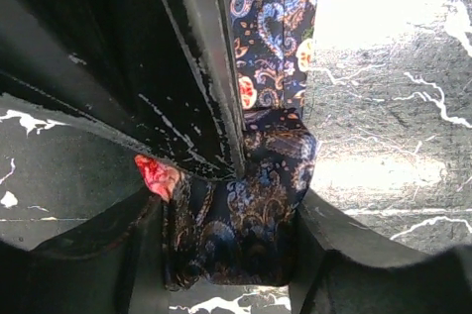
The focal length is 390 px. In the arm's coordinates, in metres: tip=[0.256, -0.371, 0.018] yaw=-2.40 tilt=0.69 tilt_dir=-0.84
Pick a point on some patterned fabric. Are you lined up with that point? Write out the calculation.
Patterned fabric: pixel (228, 231)
Going straight down, the gripper lands at: (232, 176)
Gap right in the picture ≈ -0.001 m
Gap up in the picture ≈ -0.004 m
Picture right, in the arm's axes = (cos(yaw), sin(yaw)) = (cos(-2.40), sin(-2.40)) = (-0.737, -0.675)
Picture up, in the arm's axes = (-sin(yaw), cos(yaw)) = (0.675, -0.737)
Move = gap right · picture right + gap up · picture up = -0.001 · (-0.737, -0.675) + (-0.004) · (0.675, -0.737) = (-0.002, 0.004) m
New position = tip + move = (0.256, -0.371) + (-0.002, 0.004) = (0.254, -0.367) m
Length of the move = √((-0.002)² + 0.004²) = 0.004 m
Lined up (within 0.02 m)? 0.004 < 0.02, so yes
